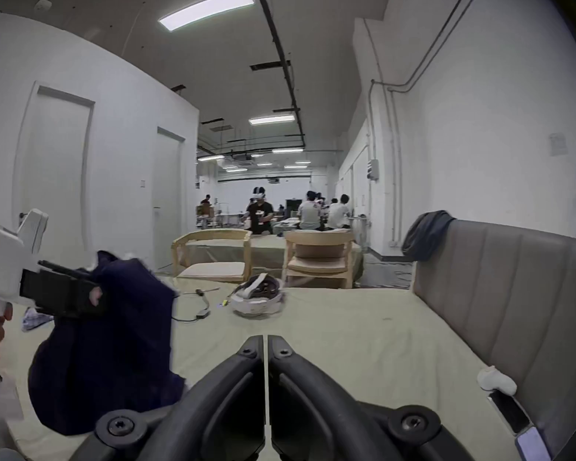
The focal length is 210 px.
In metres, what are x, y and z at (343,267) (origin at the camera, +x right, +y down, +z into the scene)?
(0.448, 0.288, 1.621)

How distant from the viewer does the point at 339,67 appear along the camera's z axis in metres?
4.794

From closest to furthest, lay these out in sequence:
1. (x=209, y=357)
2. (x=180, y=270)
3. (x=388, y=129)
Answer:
(x=209, y=357), (x=180, y=270), (x=388, y=129)

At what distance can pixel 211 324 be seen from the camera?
64.5 cm

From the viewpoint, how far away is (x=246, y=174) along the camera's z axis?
7718 millimetres

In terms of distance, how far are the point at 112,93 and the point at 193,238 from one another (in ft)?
7.523

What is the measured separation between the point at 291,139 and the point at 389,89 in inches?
192.16

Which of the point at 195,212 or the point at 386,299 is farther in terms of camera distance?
the point at 195,212

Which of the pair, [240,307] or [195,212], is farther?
[195,212]

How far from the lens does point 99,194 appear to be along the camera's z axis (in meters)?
1.725

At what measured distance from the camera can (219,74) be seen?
5.067m

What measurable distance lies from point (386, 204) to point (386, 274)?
130.6 centimetres

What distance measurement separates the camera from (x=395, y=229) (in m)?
3.493

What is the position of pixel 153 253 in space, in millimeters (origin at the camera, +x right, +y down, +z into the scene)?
(-2024, 328, 2715)

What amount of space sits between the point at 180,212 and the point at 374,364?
3.849m

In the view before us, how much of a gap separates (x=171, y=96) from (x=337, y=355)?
4.166 meters

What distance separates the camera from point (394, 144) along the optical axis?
332.1 centimetres

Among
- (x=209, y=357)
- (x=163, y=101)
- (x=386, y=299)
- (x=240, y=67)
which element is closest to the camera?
(x=209, y=357)

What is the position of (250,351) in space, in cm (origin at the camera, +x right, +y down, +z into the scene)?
(-1.6, 5.6, 8.5)

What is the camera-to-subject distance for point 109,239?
6.173 feet

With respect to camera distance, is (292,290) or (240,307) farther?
(292,290)

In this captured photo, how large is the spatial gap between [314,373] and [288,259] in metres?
1.692

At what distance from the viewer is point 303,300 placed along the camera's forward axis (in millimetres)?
884
